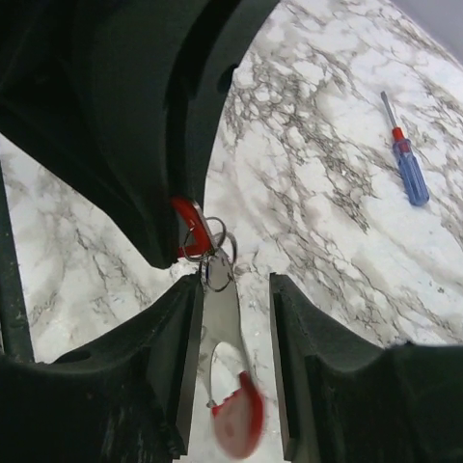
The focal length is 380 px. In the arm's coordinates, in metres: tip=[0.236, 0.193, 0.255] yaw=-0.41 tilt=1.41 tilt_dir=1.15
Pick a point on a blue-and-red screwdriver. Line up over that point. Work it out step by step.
Blue-and-red screwdriver: pixel (416, 187)
Where the gripper would land: (222, 386)
Gap right in the picture ≈ 0.234 m
Gap up in the picture ≈ 0.235 m
Picture right, in the arm's axes = (cos(yaw), sin(yaw)) = (cos(-0.41), sin(-0.41)) = (0.917, -0.399)
Picture up, in the arm's axes = (-sin(yaw), cos(yaw)) = (0.399, 0.917)
Move = gap right × picture right + gap up × picture up = 0.234 × (0.917, -0.399) + 0.235 × (0.399, 0.917) = (0.308, 0.122) m
Goal = tip + move = (0.236, 0.193) + (0.308, 0.122) = (0.544, 0.315) m
Distance to move = √(0.308² + 0.122²) = 0.331 m
Already lined up (within 0.02 m)? 0.331 ≥ 0.02, so no
